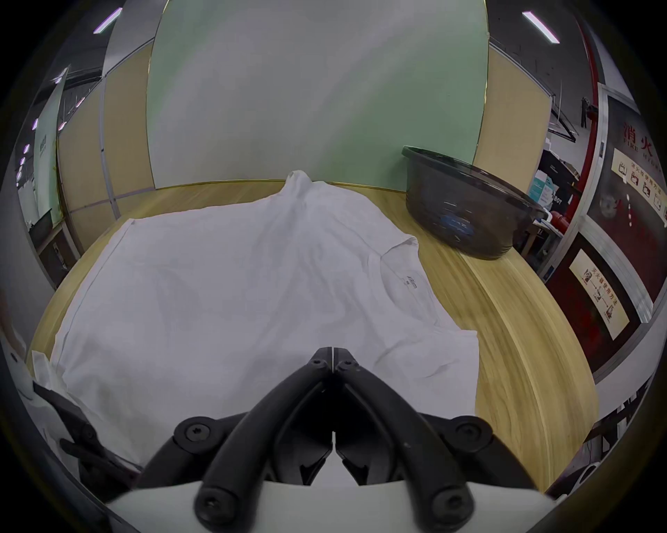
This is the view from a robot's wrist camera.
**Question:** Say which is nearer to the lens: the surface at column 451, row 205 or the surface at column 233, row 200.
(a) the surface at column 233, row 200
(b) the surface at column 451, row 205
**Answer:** b

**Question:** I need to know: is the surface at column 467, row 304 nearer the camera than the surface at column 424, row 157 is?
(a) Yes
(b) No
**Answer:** a

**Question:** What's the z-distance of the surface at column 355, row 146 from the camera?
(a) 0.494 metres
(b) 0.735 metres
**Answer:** a

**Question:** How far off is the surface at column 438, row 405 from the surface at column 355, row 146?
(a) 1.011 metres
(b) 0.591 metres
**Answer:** b

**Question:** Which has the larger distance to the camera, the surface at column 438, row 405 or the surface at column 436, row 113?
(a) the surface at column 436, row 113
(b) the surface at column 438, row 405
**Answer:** a

